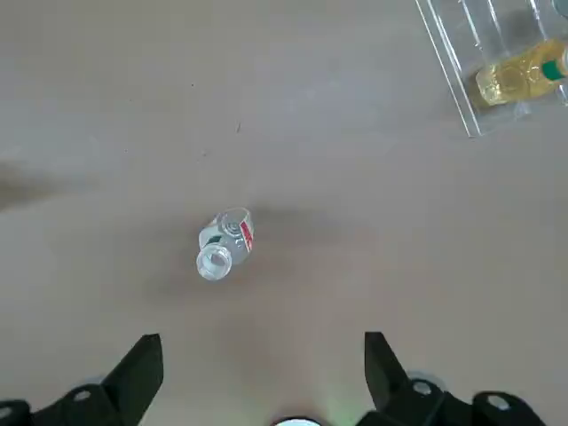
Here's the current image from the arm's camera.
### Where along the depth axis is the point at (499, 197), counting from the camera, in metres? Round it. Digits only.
0.57

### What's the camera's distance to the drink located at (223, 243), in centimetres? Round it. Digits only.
43

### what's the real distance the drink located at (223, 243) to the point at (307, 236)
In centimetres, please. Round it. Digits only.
20

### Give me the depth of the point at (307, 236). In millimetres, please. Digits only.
595

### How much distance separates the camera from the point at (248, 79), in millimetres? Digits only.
545

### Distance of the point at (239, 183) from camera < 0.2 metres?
no

